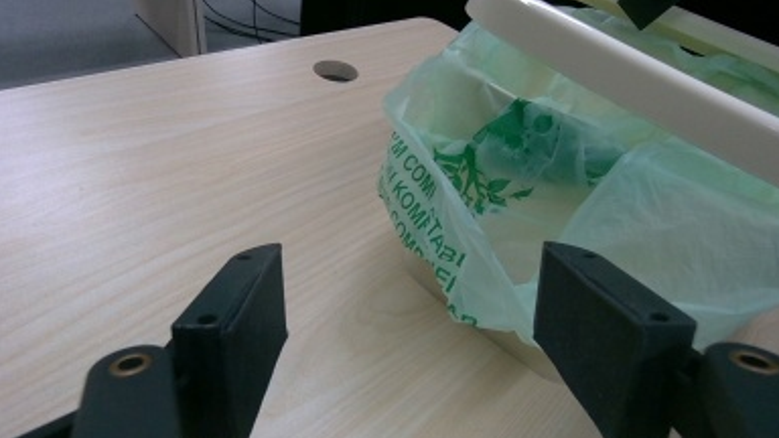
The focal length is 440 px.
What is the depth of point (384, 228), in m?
0.33
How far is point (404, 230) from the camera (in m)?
0.21
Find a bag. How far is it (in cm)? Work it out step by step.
Pixel: (524, 165)
Edge pixels: (395, 133), (745, 321)
Apparent size = sqrt((745 - 395)**2 + (321 - 133)**2) = 397 px
Real size ~ 15.1 cm
Depth = focal length * real size / apparent size = 440 * 15.1 / 397 = 16.7 cm
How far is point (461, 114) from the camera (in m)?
0.21
